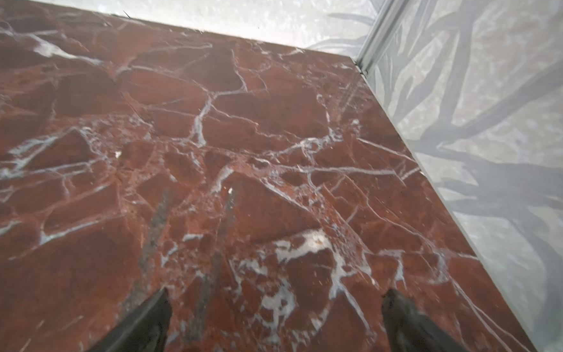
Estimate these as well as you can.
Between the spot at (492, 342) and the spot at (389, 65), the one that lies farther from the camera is the spot at (389, 65).
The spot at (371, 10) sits 0.407 meters from the camera.
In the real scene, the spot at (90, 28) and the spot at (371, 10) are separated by 0.451 meters, point to point.
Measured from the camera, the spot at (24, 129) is 0.175 meters away.
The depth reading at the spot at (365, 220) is 0.220 meters.
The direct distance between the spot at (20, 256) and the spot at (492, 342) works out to 0.353 meters.
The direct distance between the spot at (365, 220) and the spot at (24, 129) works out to 0.315 meters.
